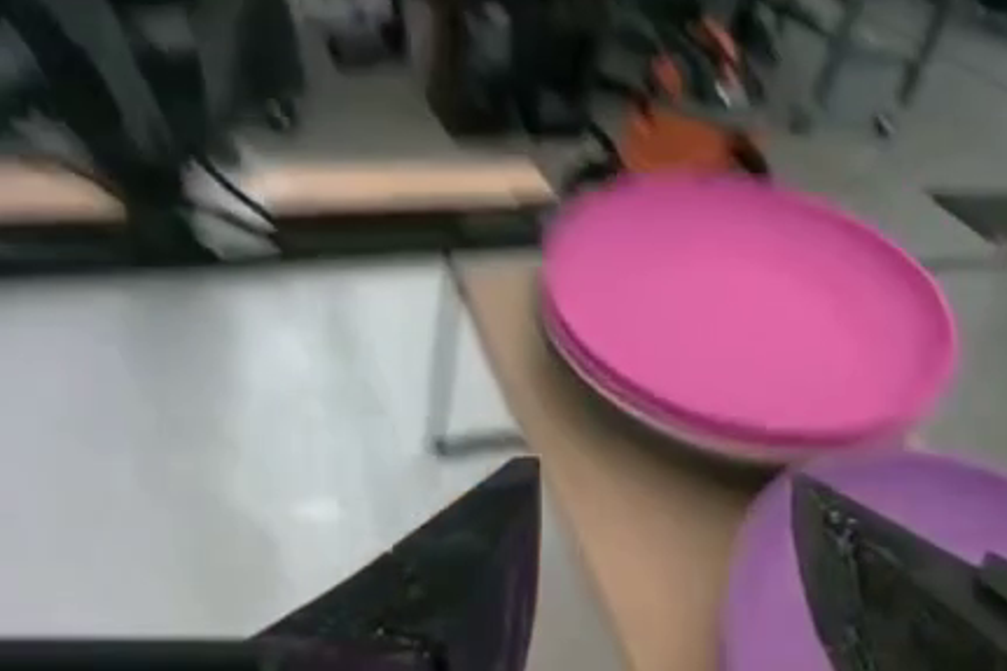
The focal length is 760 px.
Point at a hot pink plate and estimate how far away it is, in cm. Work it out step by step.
Position in the image: (748, 314)
Edges: (545, 312), (949, 312)
Apparent size = 949 - 545 = 404 px
Physical size ≈ 18.7 cm
Distance from the camera = focal length × physical size / apparent size = 760 × 18.7 / 404 = 35.2 cm
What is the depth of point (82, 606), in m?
0.373
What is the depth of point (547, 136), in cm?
288.7
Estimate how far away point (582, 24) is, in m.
2.713
